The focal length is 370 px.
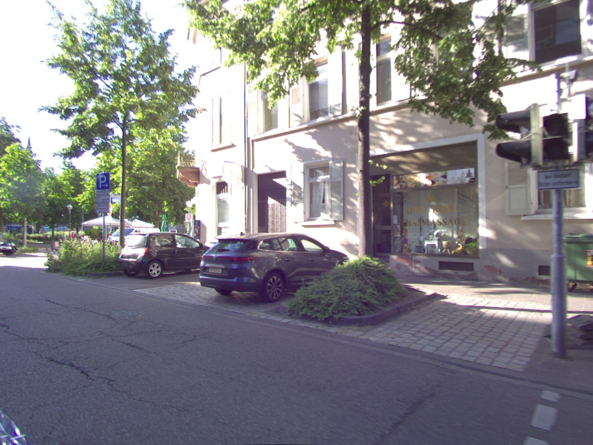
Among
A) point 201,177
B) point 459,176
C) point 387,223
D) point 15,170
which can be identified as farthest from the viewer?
point 15,170

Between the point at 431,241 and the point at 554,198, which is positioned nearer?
the point at 554,198

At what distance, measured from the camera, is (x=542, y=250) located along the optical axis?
10031 mm

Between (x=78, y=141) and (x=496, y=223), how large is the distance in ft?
49.6

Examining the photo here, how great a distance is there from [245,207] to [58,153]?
7953mm

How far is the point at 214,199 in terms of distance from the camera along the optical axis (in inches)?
728

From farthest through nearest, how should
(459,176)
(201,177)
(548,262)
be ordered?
(201,177) → (459,176) → (548,262)

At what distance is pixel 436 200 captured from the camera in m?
12.5

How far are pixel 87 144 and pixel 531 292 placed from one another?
16.7 meters

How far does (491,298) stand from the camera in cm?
878

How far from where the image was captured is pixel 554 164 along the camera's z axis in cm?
1033

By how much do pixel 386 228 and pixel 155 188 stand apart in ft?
92.4

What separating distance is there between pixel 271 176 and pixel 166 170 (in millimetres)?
22593

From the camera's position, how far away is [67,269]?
44.1 ft

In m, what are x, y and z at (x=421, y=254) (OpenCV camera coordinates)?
(4.08, 1.01, 12.28)

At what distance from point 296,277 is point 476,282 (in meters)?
5.69

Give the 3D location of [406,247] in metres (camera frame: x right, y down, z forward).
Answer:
(3.83, 0.84, 13.17)

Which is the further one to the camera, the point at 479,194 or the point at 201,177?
the point at 201,177

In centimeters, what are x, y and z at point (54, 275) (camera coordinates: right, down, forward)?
(-915, 196, 1362)

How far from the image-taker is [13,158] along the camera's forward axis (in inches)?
1196

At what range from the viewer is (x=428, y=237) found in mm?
12742

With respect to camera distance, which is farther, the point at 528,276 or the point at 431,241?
the point at 431,241

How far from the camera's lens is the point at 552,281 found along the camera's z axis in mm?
9847
